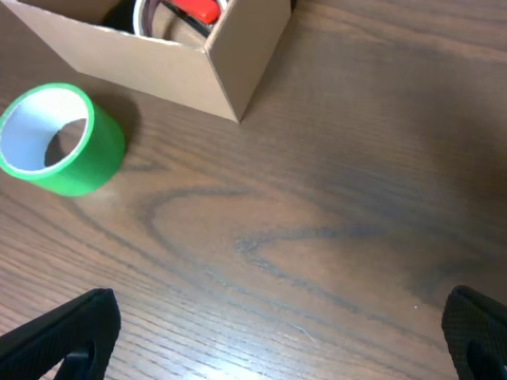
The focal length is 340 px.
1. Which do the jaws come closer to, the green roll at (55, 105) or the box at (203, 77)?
the box
